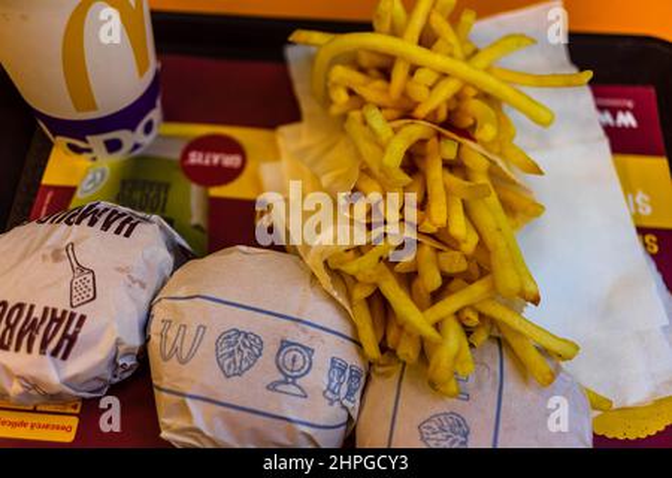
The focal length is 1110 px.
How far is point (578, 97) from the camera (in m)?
0.610
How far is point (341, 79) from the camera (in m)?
0.544
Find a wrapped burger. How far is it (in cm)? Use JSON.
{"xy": [474, 408], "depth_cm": 48.6}
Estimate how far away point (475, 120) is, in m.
0.525
